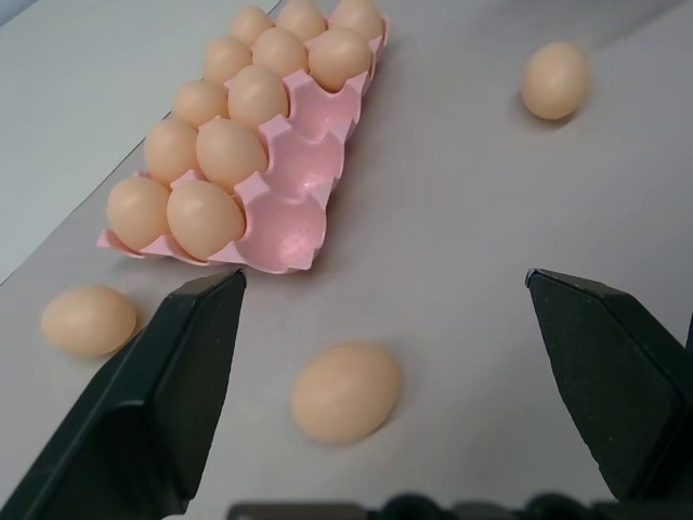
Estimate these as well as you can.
* **the pink egg carton at pixel column 283, row 199 distance from viewpoint:** 23.7 cm
* **the tan-orange egg at pixel column 206, row 219 real width:** 3.6 cm
* **the tan-orange egg at pixel column 206, row 219 depth (from camera):** 22.2 cm
